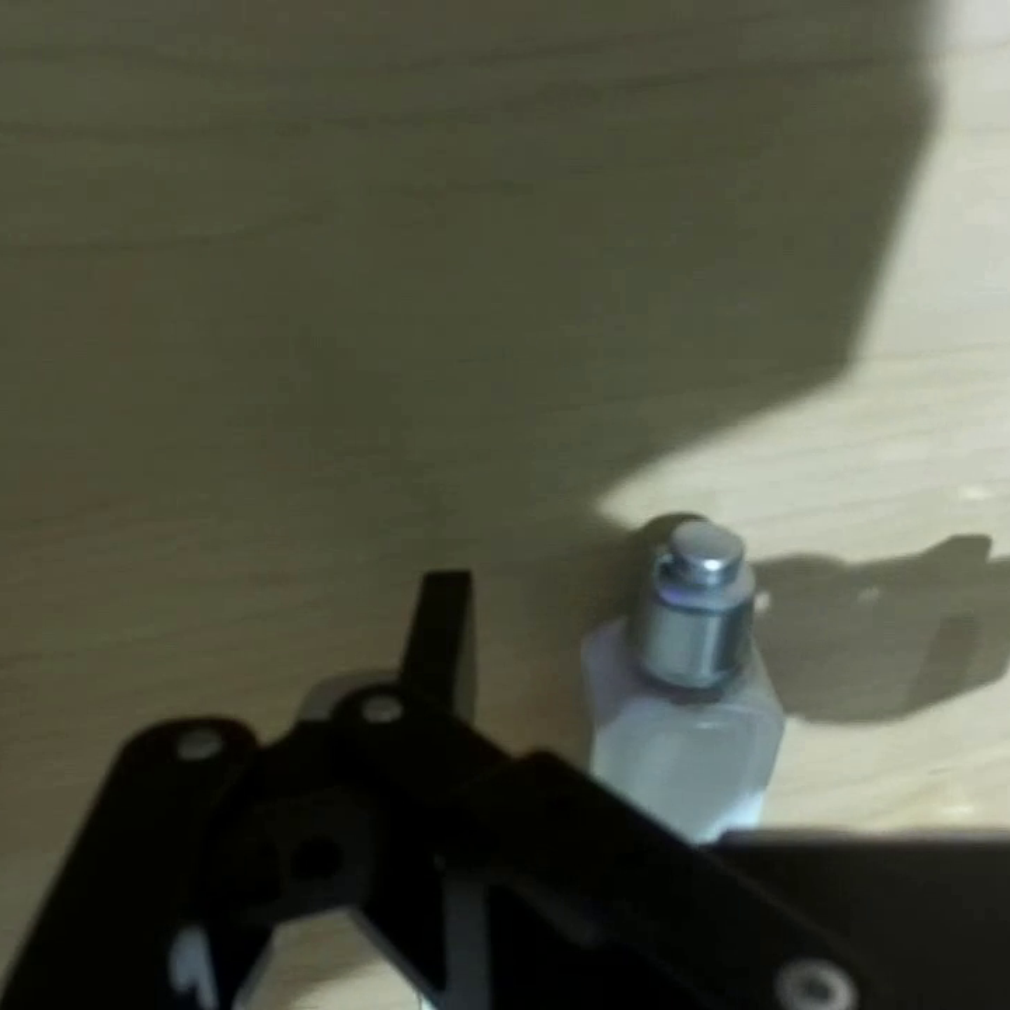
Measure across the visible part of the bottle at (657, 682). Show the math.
True span ≈ 2.9 cm
Edge pixels: (586, 687), (768, 676)
Apparent span = √((768 - 586)² + (687 - 676)²) = 182 px
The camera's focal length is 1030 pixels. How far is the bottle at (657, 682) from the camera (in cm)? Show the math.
Depth = focal length × true span / apparent span = 1030 × 2.9 / 182 = 16.4 cm
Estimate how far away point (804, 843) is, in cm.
9.7
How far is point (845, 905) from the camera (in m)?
0.088
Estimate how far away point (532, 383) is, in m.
0.145
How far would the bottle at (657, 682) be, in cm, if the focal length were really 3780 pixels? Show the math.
Depth = focal length × true span / apparent span = 3780 × 2.9 / 182 = 60.2 cm
